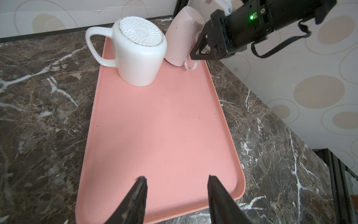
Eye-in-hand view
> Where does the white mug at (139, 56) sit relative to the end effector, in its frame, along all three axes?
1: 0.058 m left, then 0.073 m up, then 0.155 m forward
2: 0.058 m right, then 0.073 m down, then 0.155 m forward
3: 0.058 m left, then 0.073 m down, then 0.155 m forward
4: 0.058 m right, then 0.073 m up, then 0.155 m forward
1
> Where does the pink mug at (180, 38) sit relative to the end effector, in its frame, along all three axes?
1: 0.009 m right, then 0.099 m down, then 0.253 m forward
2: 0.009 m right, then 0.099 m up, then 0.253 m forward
2
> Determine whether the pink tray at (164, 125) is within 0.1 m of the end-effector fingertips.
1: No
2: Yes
1
